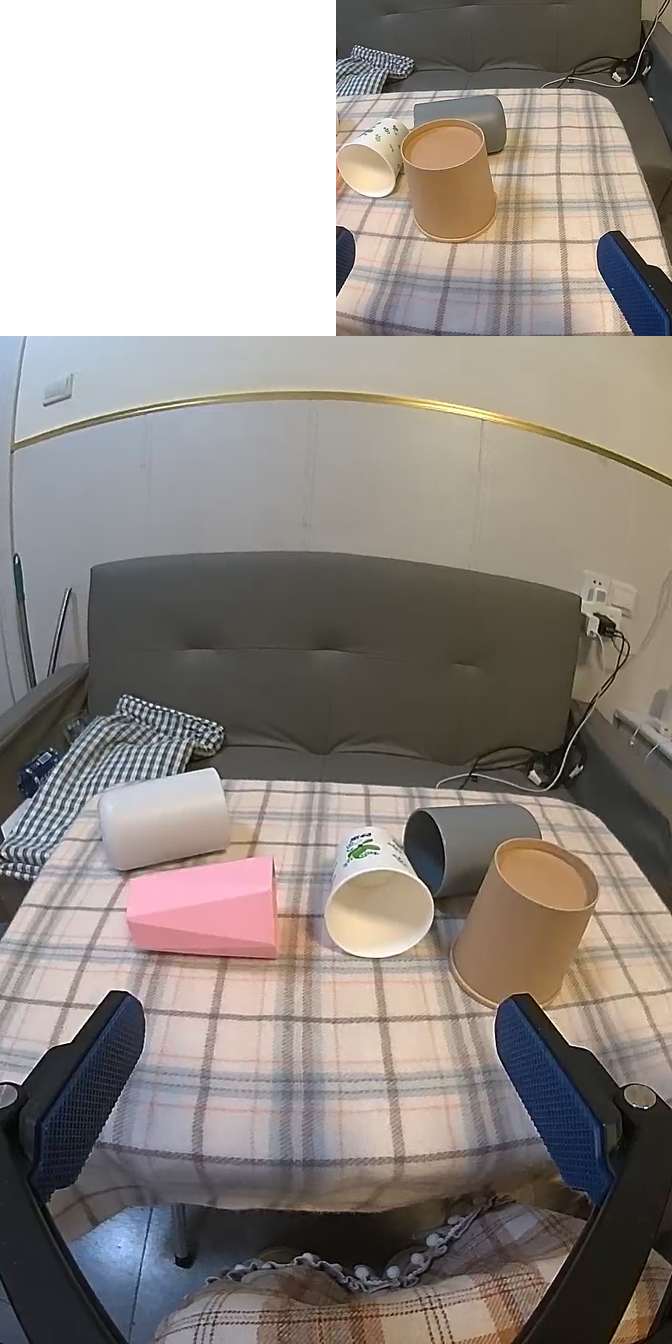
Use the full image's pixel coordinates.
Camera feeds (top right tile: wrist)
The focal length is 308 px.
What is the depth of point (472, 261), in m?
0.264
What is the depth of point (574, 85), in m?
0.913
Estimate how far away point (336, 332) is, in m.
0.234
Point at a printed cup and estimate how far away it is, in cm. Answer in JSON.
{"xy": [372, 158], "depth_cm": 31.6}
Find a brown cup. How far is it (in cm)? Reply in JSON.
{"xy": [449, 180], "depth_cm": 24.4}
